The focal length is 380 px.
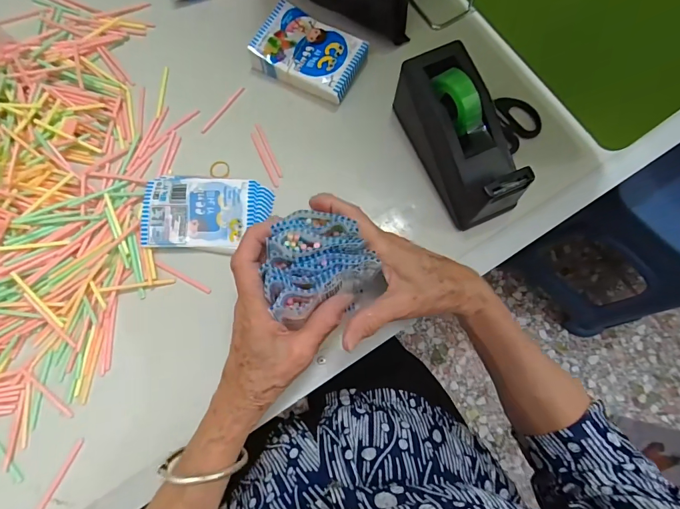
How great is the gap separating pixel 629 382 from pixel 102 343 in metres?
1.146

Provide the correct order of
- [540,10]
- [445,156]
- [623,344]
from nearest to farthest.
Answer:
[445,156]
[540,10]
[623,344]

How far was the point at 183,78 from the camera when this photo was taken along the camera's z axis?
1.357 feet

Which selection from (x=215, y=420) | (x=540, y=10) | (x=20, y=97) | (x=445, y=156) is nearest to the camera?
(x=215, y=420)

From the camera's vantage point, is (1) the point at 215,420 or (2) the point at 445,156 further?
(2) the point at 445,156

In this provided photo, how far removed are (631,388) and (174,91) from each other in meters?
1.171

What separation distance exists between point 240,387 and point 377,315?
0.112 m

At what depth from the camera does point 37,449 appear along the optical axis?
32.7 cm

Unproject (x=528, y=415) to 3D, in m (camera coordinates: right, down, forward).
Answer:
(0.158, 0.135, 0.321)

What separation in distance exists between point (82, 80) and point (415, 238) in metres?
0.379

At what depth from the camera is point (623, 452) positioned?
30.1 centimetres

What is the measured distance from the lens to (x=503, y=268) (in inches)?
40.32

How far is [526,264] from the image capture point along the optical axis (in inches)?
38.65

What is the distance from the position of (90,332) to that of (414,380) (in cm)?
36.5

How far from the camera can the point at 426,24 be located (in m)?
0.427

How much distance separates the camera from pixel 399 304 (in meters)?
0.286

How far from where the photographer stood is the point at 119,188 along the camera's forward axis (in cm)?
38.0

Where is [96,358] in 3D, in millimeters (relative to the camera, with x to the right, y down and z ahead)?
(-219, 94, 344)

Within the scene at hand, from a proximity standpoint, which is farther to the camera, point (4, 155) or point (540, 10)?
point (540, 10)

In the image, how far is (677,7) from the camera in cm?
32.1

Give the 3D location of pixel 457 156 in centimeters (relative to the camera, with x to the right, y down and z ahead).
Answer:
(10.1, -8.5, 33.0)

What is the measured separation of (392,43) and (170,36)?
0.816 ft
